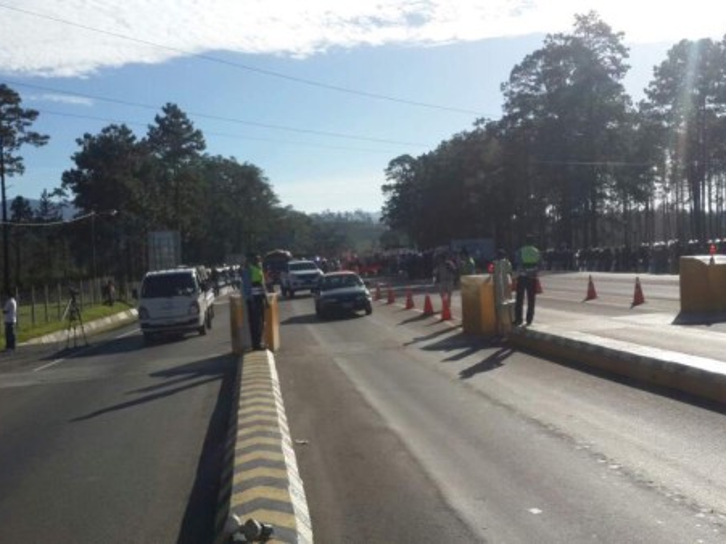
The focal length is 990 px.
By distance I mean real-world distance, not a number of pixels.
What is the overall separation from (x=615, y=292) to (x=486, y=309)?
42.6 feet

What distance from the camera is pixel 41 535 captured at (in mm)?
7029

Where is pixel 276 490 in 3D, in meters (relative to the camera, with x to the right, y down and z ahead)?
(-0.60, 1.52, 6.88)

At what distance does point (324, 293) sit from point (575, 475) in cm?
2303

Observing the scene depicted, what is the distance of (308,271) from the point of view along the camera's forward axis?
4926cm

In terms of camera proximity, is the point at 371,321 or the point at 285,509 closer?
the point at 285,509

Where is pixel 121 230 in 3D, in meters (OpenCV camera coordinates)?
(-17.31, -2.94, 70.92)

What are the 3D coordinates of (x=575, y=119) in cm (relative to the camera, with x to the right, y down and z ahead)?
(1488, -1065, 6921)

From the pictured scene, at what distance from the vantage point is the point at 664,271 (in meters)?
48.7

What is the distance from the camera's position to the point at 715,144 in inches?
2527

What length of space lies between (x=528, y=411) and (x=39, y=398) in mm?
8370

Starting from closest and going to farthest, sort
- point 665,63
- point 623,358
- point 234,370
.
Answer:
point 623,358
point 234,370
point 665,63

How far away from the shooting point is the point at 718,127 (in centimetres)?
6313

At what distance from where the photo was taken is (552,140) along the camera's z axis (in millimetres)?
70030

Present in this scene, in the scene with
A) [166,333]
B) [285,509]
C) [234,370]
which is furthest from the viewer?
[166,333]

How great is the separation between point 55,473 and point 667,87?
6225 centimetres

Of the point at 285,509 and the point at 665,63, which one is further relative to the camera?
the point at 665,63

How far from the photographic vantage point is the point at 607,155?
6915 cm

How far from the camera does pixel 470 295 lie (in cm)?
2032

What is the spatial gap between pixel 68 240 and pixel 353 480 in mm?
74525

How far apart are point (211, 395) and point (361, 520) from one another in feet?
24.6

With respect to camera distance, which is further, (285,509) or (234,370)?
(234,370)

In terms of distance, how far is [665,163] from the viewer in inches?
2867
